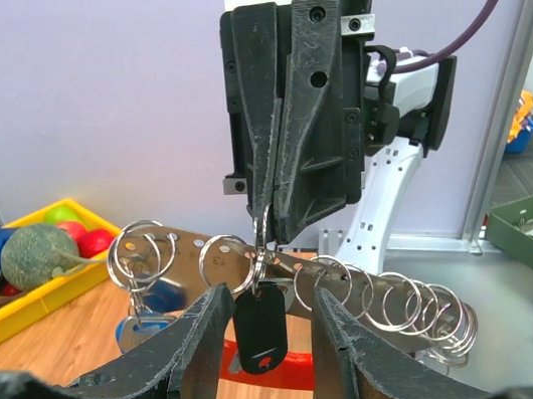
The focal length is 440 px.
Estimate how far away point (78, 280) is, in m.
0.752
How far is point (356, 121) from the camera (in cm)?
22.3
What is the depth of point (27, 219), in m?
0.871
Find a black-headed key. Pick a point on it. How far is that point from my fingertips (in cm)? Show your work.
Where the fingertips would meet: pixel (266, 296), depth ≈ 14.9 cm
Black-headed key: pixel (260, 309), depth ≈ 16.3 cm
Ahead = object depth - fingertip depth = 16.3 - 14.9 = 1.4 cm
Right of the fingertips ≈ -0.2 cm
Down from the fingertips ≈ 0.6 cm
Straight-line distance = sqrt(ahead^2 + right^2 + down^2) = sqrt(1.4^2 + (-0.2)^2 + 0.6^2) = 1.5 cm
